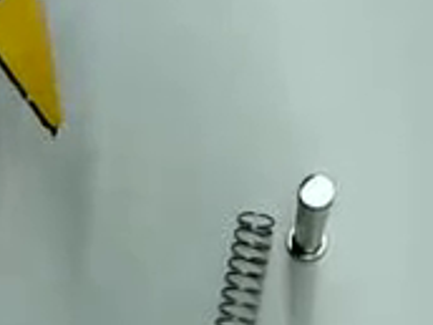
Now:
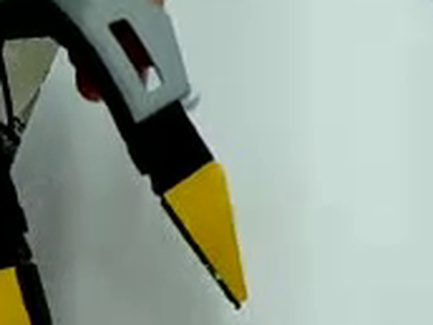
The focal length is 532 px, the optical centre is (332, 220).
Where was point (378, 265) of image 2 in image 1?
[269, 75]
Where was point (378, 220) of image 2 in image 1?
[267, 36]
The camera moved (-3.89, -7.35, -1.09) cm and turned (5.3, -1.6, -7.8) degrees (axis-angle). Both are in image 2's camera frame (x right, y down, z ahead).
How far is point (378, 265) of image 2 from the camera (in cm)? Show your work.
In image 1: (269, 75)
Lens distortion: too large to triangulate
Estimated depth ≈ 26.9 cm
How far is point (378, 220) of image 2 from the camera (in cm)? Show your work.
In image 1: (267, 36)
Lens distortion: too large to triangulate
Estimated depth ≈ 28.0 cm
